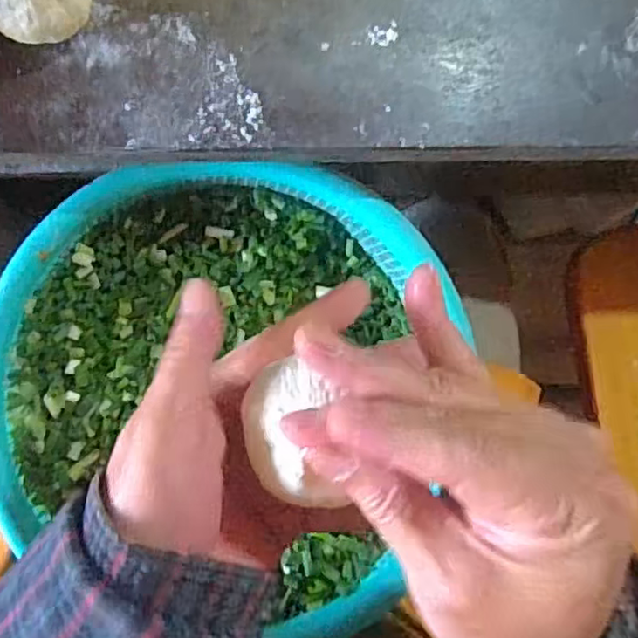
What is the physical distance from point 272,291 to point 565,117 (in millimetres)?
194

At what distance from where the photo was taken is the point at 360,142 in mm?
330

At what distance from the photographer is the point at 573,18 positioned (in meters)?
0.36

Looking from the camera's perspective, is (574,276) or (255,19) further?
(574,276)

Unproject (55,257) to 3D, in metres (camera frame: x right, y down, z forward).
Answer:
(-0.157, -0.037, 0.356)

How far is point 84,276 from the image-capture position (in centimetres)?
37.0

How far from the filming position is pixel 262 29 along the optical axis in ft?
1.04

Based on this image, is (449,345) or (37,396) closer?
(449,345)

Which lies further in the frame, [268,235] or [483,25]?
[268,235]

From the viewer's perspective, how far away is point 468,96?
338mm

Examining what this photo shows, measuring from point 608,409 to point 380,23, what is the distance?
0.37 m

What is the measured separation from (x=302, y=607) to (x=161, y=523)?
0.20 m

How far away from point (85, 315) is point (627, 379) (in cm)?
42.3

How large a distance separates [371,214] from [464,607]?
0.22 metres

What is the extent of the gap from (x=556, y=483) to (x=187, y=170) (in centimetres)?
26.8

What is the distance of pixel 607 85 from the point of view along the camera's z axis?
356 millimetres

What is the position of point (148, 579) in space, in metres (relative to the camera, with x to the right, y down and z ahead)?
(-0.056, 0.083, 0.211)

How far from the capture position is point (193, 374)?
0.762 feet

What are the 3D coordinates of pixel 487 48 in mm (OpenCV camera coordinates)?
(89, -147, 342)

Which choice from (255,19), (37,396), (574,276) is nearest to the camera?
(255,19)

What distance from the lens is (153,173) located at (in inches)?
14.53

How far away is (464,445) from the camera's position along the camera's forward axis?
0.644 ft

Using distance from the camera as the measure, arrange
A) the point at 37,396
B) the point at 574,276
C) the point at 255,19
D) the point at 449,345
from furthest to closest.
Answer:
the point at 574,276 → the point at 37,396 → the point at 255,19 → the point at 449,345
